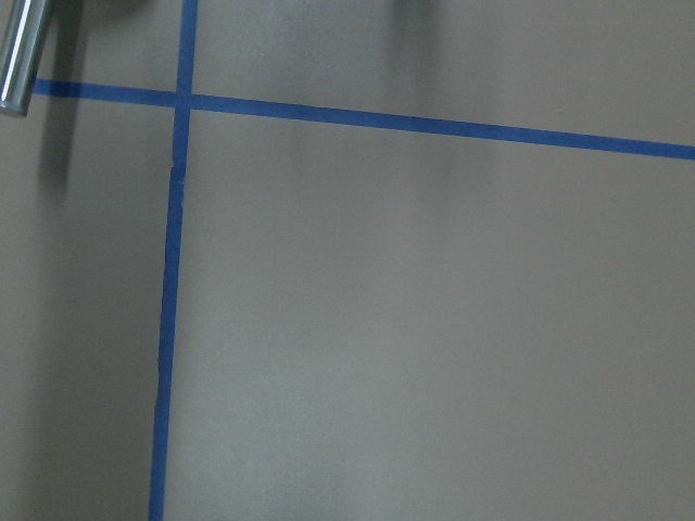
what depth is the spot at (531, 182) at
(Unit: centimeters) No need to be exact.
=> 36 cm
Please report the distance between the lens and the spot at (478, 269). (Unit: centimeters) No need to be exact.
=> 36 cm
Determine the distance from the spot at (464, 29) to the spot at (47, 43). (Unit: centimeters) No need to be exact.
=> 28 cm
